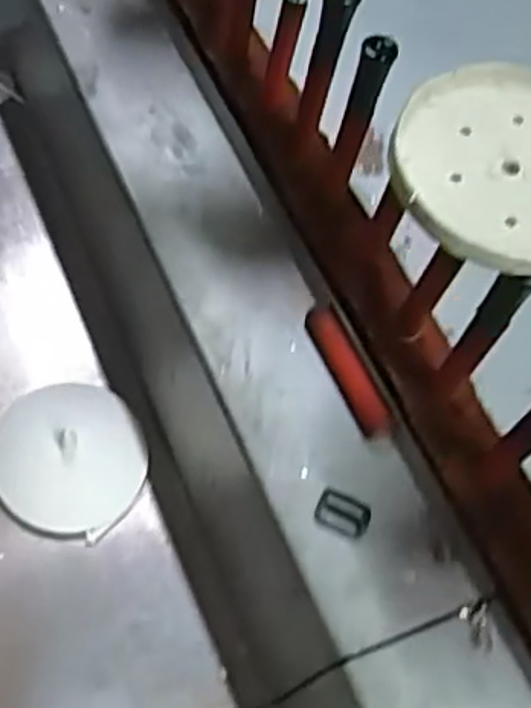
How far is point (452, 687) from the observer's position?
1.622ft

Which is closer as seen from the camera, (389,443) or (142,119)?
(389,443)

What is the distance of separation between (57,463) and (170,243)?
201 millimetres

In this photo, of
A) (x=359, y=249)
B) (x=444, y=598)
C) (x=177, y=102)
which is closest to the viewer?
(x=444, y=598)

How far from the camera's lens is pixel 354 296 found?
58.5 centimetres

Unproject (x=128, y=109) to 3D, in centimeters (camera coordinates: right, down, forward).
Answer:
(-10.4, -18.6, 64.7)

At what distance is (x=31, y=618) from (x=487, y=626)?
334 millimetres

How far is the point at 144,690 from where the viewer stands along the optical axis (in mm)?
631

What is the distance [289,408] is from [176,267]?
0.130 meters

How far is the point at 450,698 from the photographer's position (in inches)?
19.38

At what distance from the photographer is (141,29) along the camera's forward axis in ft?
2.254

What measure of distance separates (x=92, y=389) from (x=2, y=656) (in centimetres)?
21.8

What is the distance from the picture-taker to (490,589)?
519 mm

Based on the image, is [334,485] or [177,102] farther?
[177,102]

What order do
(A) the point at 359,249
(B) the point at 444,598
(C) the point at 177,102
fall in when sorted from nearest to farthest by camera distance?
(B) the point at 444,598 < (A) the point at 359,249 < (C) the point at 177,102

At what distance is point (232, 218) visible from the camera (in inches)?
24.05

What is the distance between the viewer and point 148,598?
0.663 meters

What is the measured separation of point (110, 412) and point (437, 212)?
0.376m

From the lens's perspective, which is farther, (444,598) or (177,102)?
(177,102)

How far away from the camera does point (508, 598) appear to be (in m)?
0.511

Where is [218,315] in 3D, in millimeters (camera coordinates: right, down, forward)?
(-32, -26, 582)

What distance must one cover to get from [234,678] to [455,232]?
1.327 feet

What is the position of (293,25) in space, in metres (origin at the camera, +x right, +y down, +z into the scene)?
(0.018, -0.220, 0.581)
